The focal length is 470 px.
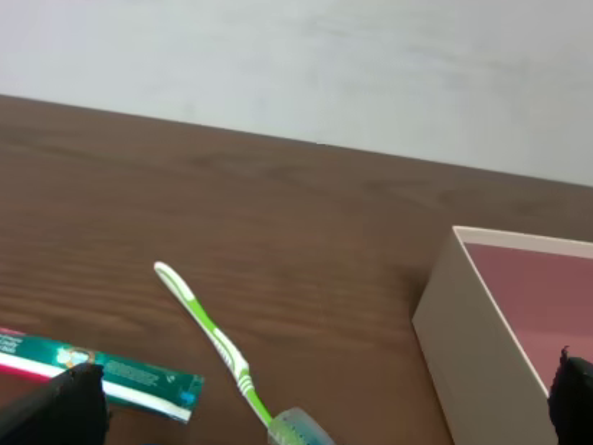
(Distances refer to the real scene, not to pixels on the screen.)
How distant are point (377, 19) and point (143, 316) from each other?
0.420 m

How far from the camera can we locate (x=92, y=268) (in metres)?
0.351

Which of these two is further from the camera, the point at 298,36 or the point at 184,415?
the point at 298,36

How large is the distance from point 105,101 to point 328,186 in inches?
11.53

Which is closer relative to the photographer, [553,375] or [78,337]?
[78,337]

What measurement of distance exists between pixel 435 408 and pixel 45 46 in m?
0.548

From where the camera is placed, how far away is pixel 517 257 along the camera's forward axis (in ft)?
1.081

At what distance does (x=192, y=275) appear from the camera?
1.194 ft

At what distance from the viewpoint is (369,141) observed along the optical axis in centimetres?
62.6

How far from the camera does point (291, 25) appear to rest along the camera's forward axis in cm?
53.8

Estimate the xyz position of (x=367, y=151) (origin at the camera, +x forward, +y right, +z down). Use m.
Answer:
(0.628, 0.097, -0.095)

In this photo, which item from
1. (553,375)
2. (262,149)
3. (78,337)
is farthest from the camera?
(262,149)

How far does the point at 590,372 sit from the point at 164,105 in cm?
57.3

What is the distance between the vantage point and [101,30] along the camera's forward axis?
1.747 feet

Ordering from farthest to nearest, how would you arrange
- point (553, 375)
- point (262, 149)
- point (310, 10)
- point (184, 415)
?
1. point (262, 149)
2. point (310, 10)
3. point (553, 375)
4. point (184, 415)

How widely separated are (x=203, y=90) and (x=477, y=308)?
431mm

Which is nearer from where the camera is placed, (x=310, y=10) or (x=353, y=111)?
(x=310, y=10)

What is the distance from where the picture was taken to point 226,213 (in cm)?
44.4

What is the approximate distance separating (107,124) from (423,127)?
15.57 inches

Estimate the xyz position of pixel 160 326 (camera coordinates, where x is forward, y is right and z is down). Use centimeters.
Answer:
(31.8, -9.1, 6.9)

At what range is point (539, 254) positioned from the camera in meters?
0.329

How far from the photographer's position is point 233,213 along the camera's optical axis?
1.462 ft

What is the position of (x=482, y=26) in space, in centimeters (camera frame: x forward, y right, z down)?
(54.8, 22.4, -23.6)
